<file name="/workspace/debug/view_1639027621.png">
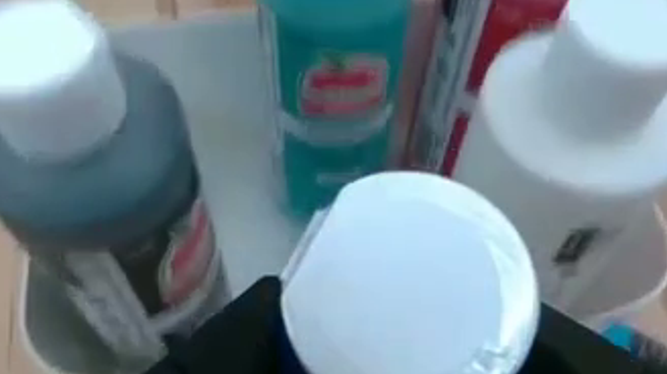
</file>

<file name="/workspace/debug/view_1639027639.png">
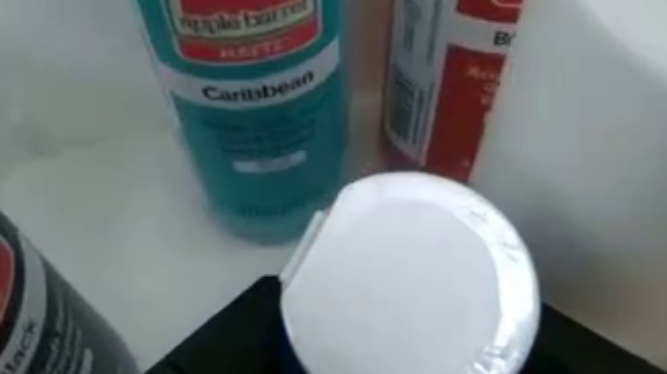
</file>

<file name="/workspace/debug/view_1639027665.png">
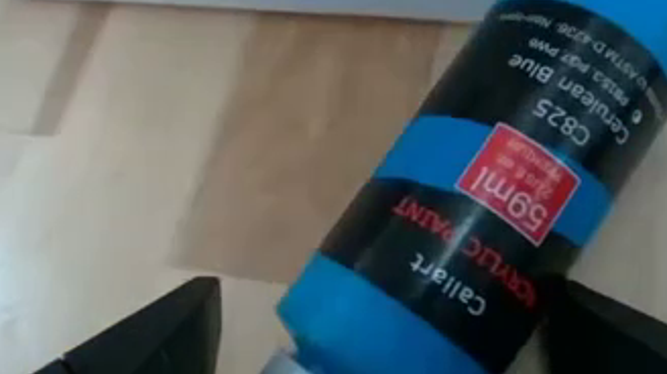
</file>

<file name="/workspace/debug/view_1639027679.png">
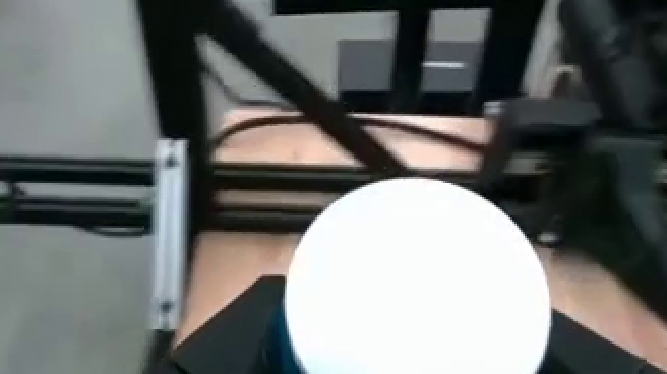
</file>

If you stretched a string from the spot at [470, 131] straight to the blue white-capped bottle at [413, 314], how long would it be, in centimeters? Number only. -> 66.2
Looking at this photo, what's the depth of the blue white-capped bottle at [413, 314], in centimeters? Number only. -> 7.3
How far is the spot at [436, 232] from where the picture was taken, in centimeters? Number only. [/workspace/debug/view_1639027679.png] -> 7.7
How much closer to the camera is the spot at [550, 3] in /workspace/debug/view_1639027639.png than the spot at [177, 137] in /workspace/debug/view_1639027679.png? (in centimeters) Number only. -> 45.4
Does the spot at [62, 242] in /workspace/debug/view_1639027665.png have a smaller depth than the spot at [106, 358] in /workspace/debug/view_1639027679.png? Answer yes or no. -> Yes.
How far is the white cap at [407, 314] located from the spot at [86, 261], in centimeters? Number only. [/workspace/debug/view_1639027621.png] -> 10.4
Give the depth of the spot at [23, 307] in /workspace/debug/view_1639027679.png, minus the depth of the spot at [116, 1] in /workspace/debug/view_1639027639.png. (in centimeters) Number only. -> 132.5
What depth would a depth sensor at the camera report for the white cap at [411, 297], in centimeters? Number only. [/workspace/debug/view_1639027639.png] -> 7.0
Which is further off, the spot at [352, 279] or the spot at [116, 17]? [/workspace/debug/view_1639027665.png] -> spot at [116, 17]
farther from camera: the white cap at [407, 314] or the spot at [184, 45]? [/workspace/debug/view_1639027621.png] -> spot at [184, 45]
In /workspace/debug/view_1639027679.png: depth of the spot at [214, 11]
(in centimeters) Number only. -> 45.6
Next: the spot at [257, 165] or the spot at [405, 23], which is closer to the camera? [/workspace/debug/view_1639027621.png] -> spot at [405, 23]
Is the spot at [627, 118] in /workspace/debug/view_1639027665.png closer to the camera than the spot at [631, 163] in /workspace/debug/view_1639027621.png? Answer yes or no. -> Yes.
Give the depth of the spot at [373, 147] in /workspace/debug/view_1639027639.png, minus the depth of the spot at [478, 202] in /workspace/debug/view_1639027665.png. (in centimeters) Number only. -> 13.4
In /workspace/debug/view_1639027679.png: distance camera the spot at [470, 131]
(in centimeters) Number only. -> 71.6
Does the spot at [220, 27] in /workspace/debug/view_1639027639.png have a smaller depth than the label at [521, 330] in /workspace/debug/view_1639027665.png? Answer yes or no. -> No.
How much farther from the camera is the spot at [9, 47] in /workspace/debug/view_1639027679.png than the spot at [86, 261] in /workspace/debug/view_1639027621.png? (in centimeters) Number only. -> 215.9
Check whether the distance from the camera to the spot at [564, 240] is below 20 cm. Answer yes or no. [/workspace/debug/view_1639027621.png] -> Yes.
